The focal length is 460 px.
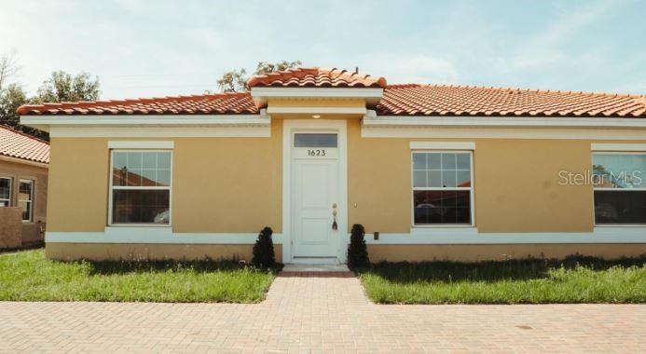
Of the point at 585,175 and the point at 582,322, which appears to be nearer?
the point at 582,322

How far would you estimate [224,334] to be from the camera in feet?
16.4

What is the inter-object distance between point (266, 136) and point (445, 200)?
411 cm

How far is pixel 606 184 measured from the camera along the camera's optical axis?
10.2 m

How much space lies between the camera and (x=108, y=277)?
784 centimetres

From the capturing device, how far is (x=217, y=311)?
5.96m

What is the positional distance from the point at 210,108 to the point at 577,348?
8.03 m

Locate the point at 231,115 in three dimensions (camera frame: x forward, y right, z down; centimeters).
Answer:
(959, -190, -127)

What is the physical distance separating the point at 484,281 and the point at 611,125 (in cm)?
508

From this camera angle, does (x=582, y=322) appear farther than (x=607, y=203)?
No

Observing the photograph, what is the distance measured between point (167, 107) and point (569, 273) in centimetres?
866

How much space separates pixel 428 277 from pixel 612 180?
5.50 metres

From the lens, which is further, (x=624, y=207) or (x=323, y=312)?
(x=624, y=207)

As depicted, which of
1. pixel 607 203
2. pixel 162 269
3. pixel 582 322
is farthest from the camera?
pixel 607 203

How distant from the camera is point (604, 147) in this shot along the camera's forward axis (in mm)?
10148

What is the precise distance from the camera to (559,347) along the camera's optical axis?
15.2ft

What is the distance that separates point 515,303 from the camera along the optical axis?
21.3 feet

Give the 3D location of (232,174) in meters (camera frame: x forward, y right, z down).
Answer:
(9.83, -1.93, -0.05)

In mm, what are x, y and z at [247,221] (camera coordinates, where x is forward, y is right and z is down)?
(9734, -1595, 936)

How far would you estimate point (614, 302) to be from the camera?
21.4 ft

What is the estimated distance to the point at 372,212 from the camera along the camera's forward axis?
32.0 ft

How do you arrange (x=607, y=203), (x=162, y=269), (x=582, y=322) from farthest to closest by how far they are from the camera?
(x=607, y=203), (x=162, y=269), (x=582, y=322)

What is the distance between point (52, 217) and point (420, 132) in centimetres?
807
